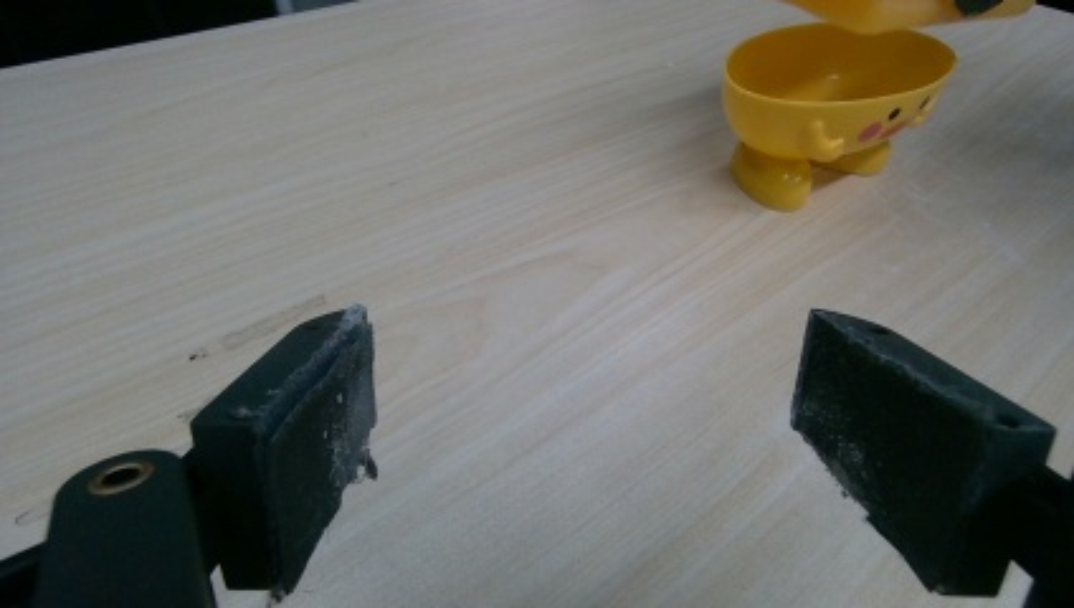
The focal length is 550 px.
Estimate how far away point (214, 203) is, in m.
0.26
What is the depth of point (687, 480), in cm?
17.4
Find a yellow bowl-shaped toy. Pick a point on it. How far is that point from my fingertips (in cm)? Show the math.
Where the fingertips would meet: pixel (584, 340), depth ≈ 11.4 cm
Yellow bowl-shaped toy: pixel (829, 87), depth ≈ 28.6 cm
Forward = object depth − fingertip depth = 28.6 − 11.4 = 17.2 cm
Right of the fingertips ≈ 14.4 cm
Down from the fingertips ≈ -12.1 cm
Total distance = √(forward² + right² + down²) = √(17.2² + 14.4² + (-12.1)²) = 25.5 cm
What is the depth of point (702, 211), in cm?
26.6
